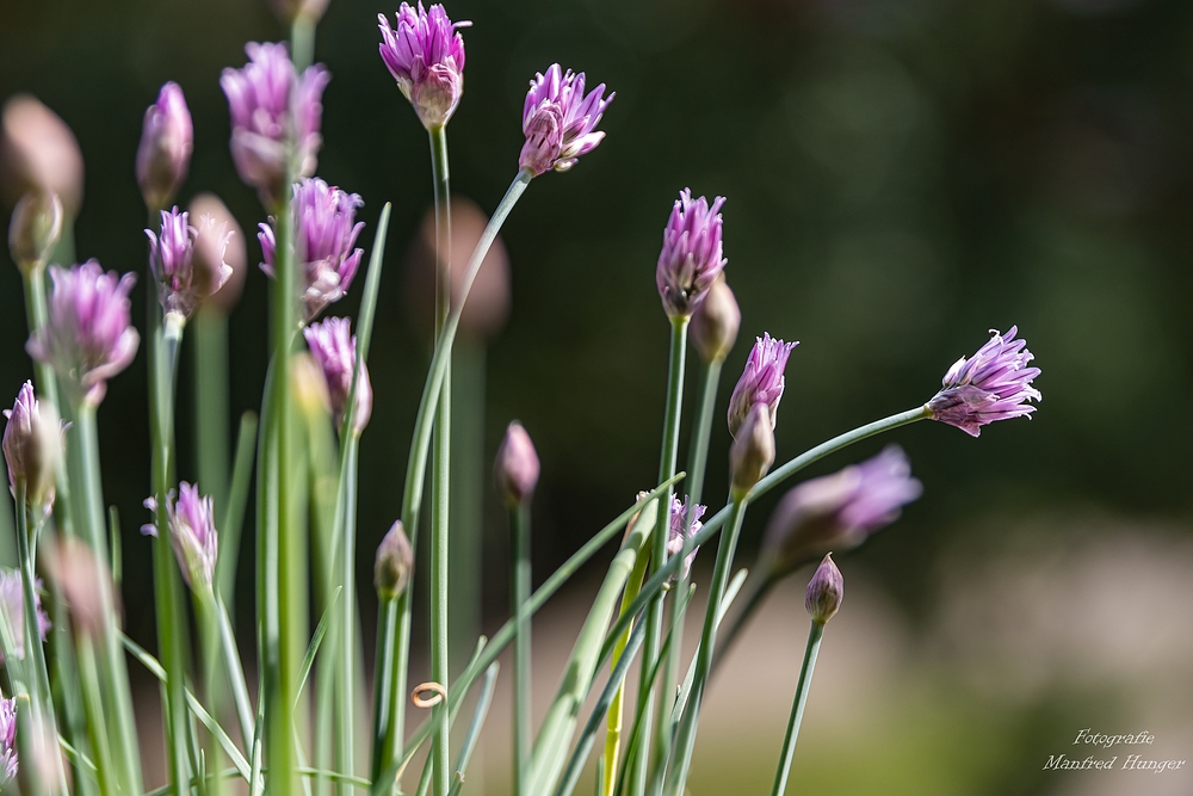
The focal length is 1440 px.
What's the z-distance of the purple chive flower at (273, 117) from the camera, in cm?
21.4 centimeters
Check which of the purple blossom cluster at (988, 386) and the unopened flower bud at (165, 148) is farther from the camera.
the purple blossom cluster
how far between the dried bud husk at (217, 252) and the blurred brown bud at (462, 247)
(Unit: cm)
4.3 centimeters
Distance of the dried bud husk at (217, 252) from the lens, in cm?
25.1 centimeters
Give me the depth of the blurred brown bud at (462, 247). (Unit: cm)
26.1 centimeters
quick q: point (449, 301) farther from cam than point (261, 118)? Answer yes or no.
yes
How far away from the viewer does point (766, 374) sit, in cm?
27.5 centimeters
